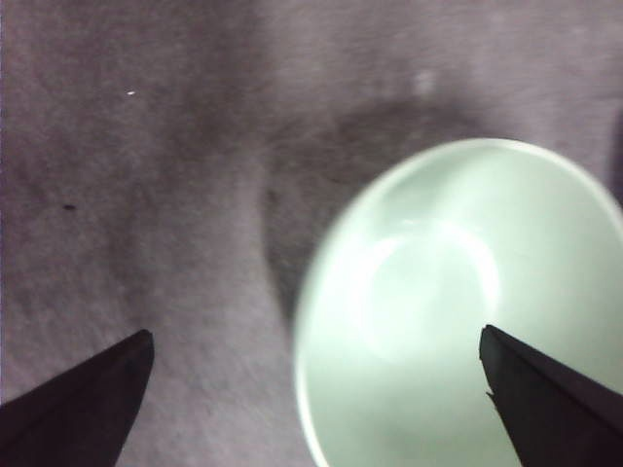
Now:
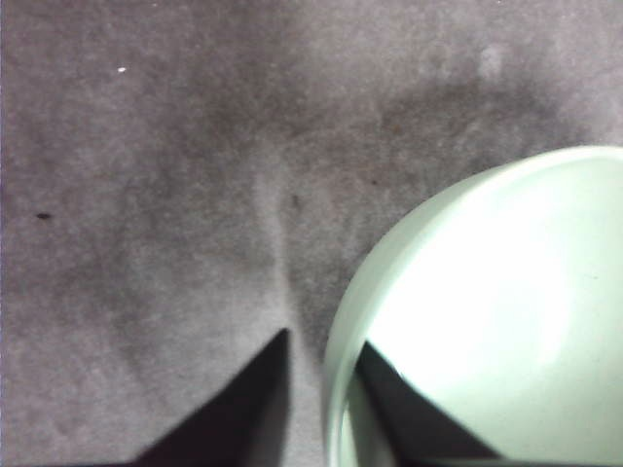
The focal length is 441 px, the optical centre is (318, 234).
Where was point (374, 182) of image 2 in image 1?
[335, 180]
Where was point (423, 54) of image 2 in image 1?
[369, 79]
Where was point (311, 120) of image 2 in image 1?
[281, 130]
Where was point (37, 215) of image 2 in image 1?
[64, 206]
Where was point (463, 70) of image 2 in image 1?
[402, 90]
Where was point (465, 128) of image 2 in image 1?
[407, 137]
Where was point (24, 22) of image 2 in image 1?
[56, 58]
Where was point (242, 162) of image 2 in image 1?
[227, 164]
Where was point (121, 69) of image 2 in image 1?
[130, 93]
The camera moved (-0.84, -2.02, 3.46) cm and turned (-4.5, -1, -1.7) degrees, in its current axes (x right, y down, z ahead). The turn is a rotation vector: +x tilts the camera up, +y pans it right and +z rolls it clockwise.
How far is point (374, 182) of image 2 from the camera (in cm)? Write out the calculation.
In image 1: (335, 180)
Lens distortion: small
Corrected for the turn = (335, 180) rotated by (4.5, 1, 1.7) degrees = (345, 145)
Disparity in y = 145 − 182 = -37 px
Pixels from centre = 145 − 234 = -89 px
Depth = (focal length × move down − pixels from centre × move ahead) / disparity = (441 × (-2.02) − (-89) × 3.46) / (-37) = (-890.82 − (-307.94)) / (-37) = -582.88 / (-37) = 15.8 cm
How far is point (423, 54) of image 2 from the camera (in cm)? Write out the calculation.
In image 1: (369, 79)
Lens distortion: small
Corrected for the turn = (369, 79) rotated by (4.5, 1, 1.7) degrees = (384, 40)
Disparity in x = 384 − 423 = -39 px
Pixels from centre = 384 − 318 = 66 px
Depth = (focal length × move right − pixels from centre × move ahead) / disparity = (441 × (-0.84) − 66 × 3.46) / (-39) = (-370.44 − 228.36) / (-39) = -598.8 / (-39) = 15.4 cm
